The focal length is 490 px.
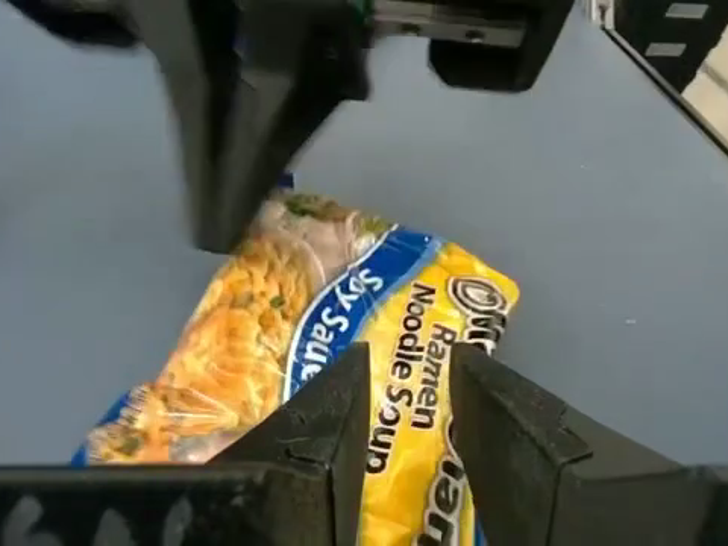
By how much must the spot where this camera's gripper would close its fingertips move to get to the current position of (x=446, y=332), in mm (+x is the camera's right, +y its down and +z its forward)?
(15, -2, 43)

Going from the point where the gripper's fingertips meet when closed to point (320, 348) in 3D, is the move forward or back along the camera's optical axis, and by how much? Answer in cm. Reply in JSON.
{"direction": "forward", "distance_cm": 3.4}

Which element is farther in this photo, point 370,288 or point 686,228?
point 686,228

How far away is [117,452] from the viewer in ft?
0.385

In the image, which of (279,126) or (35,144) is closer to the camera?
(279,126)

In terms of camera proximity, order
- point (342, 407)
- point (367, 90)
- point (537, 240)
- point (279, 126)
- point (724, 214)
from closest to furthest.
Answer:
point (342, 407), point (279, 126), point (367, 90), point (537, 240), point (724, 214)

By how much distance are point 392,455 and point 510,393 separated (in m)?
0.055

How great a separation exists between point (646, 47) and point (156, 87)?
0.503m

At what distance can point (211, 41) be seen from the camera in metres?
0.141

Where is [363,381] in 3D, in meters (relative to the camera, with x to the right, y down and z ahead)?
(0.000, 0.019, 0.086)

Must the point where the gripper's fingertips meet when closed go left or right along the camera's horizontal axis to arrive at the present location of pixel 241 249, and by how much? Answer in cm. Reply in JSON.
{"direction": "left", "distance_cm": 5.1}

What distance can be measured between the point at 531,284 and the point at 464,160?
0.084 metres

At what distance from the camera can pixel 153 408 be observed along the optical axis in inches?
4.92

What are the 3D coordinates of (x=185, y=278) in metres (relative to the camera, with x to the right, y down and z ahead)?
(-0.070, 0.002, 0.192)

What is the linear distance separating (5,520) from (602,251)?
0.237 m

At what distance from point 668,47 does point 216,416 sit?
23.97 inches

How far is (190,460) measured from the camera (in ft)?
0.382

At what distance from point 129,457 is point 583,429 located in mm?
102

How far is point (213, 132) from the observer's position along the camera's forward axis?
0.469 feet

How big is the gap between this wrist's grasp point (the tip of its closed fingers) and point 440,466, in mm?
35

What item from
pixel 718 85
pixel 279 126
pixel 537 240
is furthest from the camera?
pixel 718 85

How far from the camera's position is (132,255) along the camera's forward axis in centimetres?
19.6

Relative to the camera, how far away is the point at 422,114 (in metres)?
0.283

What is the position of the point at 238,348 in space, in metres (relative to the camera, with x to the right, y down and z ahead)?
(-0.035, 0.021, 0.139)

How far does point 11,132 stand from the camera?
236mm

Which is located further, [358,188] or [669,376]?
[358,188]

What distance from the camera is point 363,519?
113 mm
